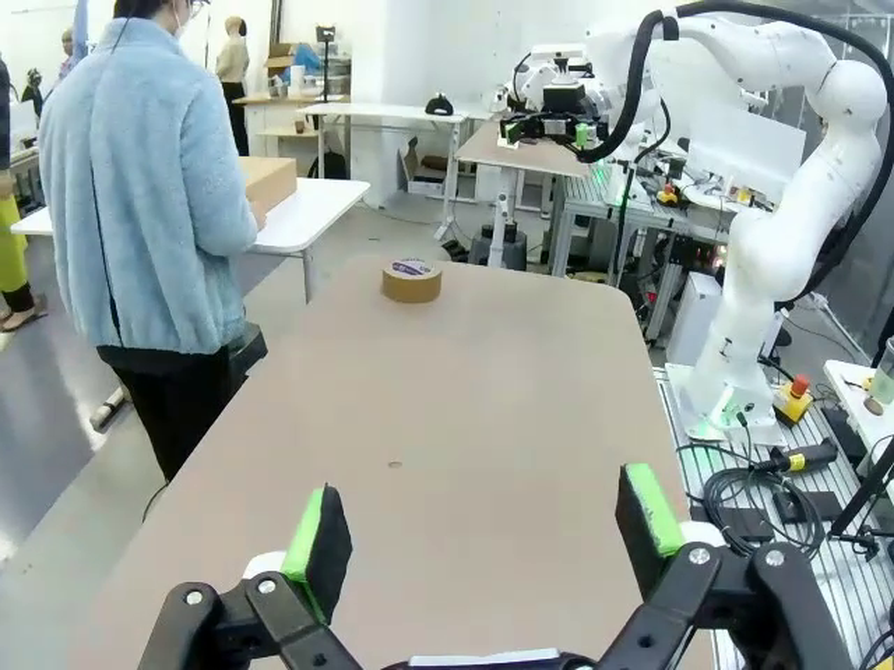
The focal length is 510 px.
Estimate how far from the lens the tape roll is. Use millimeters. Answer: 861 millimeters
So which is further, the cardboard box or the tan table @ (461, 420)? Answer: the cardboard box
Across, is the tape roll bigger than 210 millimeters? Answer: no
